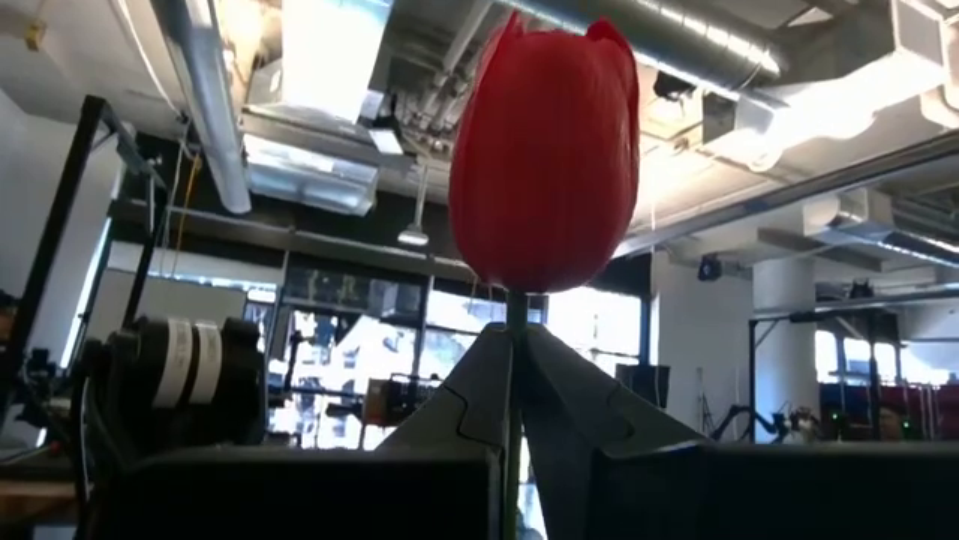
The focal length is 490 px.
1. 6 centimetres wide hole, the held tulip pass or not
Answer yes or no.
Yes
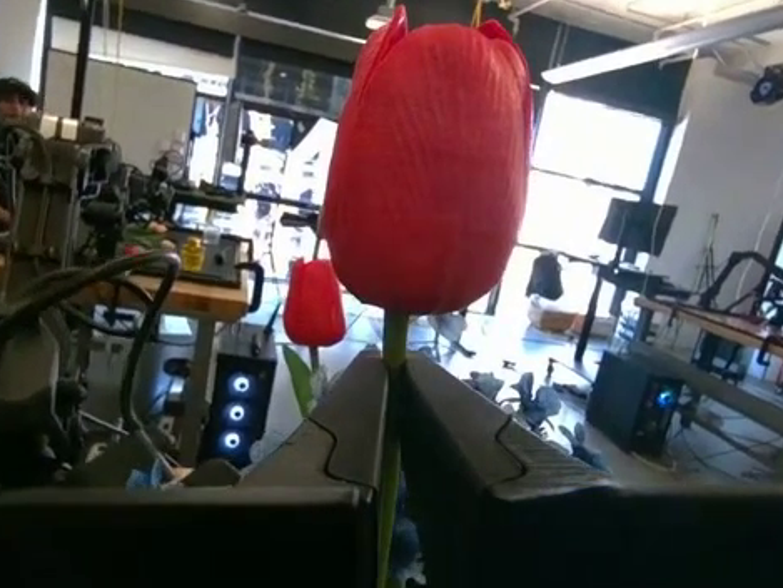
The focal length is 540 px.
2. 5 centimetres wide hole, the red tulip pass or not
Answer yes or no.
Yes
